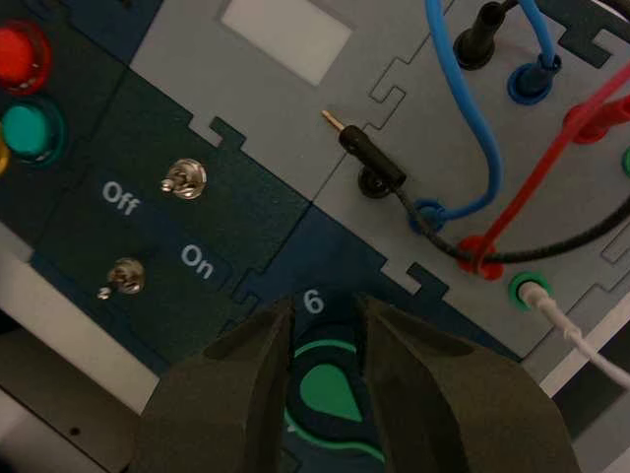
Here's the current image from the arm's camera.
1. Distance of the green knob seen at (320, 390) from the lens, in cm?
15.7 centimeters
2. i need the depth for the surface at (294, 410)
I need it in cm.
16.0 centimeters
